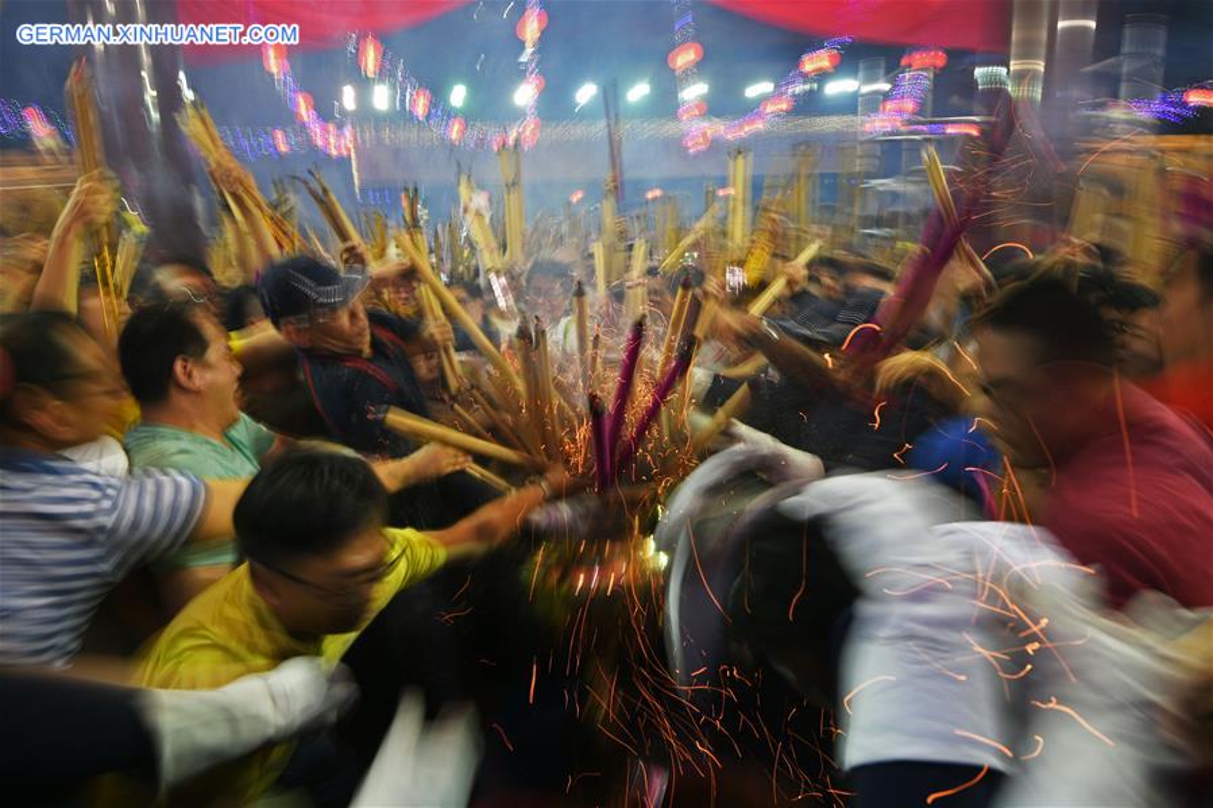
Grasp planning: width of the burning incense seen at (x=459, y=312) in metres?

0.03

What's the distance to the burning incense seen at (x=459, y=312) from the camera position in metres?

1.86

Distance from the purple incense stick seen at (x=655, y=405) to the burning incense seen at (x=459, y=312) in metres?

0.41

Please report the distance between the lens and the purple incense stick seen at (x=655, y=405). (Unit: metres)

1.76

